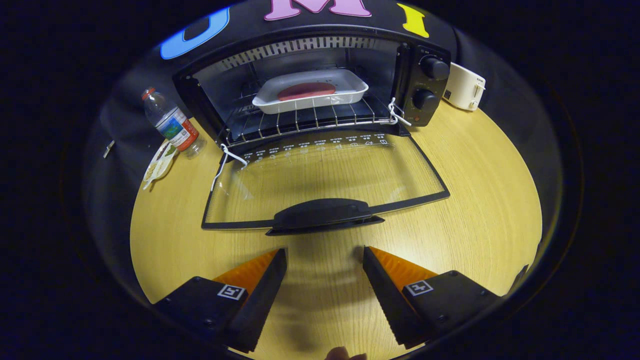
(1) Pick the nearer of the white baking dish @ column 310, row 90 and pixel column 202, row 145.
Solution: the white baking dish @ column 310, row 90
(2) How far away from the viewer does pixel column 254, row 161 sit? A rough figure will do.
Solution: 23 cm
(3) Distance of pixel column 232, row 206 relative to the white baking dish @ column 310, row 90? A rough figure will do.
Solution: 22 cm
